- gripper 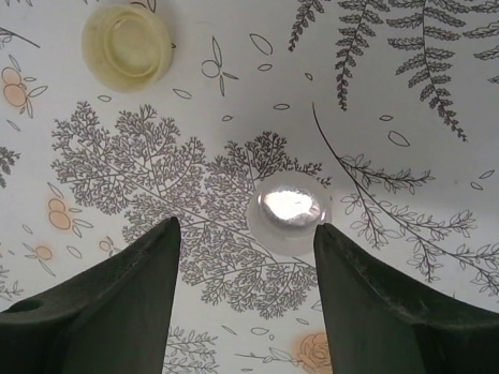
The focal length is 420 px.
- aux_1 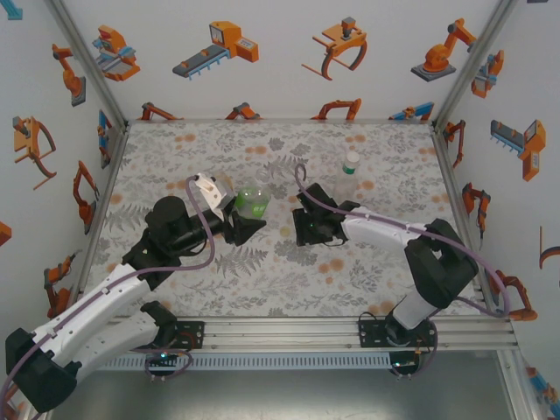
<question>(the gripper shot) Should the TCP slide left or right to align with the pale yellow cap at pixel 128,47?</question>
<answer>Left</answer>
